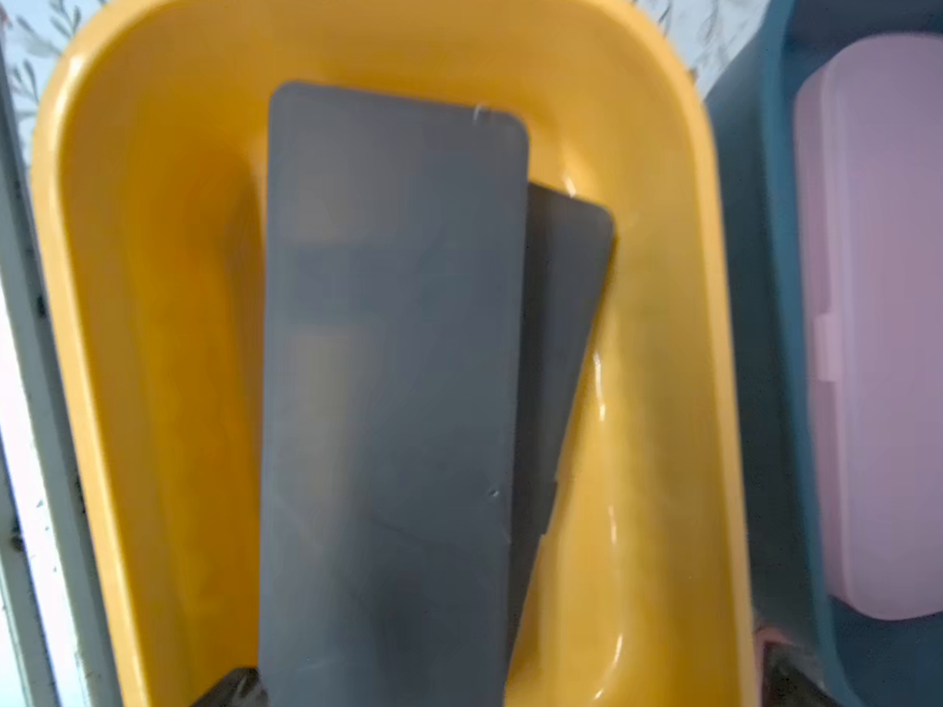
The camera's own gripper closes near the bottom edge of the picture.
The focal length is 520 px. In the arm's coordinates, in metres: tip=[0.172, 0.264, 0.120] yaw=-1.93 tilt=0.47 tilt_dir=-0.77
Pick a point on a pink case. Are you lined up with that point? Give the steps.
Pink case: at (893, 105)
Where the gripper would land: (480, 591)
Error right in the image: about 0.165 m
Error up in the image: about 0.158 m
Image right, in the arm's axes = (cos(yaw), sin(yaw)) = (cos(-1.93), sin(-1.93)) = (-0.352, -0.936)
Image up, in the arm's axes = (-sin(yaw), cos(yaw)) = (0.936, -0.352)
Move = error right * image right + error up * image up = 0.165 * (-0.352, -0.936) + 0.158 * (0.936, -0.352) = (0.090, -0.210) m
New position = tip + move = (0.172, 0.264) + (0.090, -0.210) = (0.262, 0.054) m
Length of the move = sqrt(0.090^2 + (-0.210)^2) = 0.228 m
Lined up (within 0.02 m)? 0.228 >= 0.02, so no
